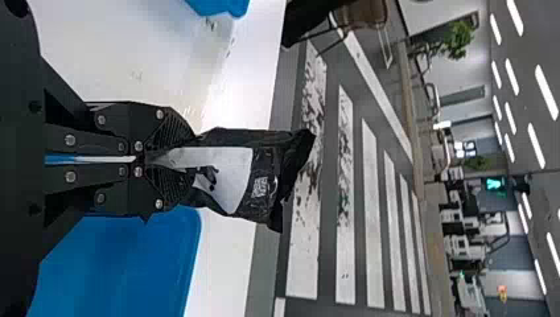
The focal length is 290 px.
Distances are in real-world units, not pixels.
The Euclidean distance from pixel column 353, row 256 to pixel column 52, row 254 measures 272 cm.
Pixel column 97, row 239 sits 29 cm from the camera.
Pixel column 408, row 192 lies at roughly 542 cm from the camera.
Out of pixel column 387, row 101 and pixel column 157, row 238, the one further from the camera is pixel column 387, row 101.
Of pixel column 353, row 256 and pixel column 52, row 254, the lower depth value goes to pixel column 52, row 254.
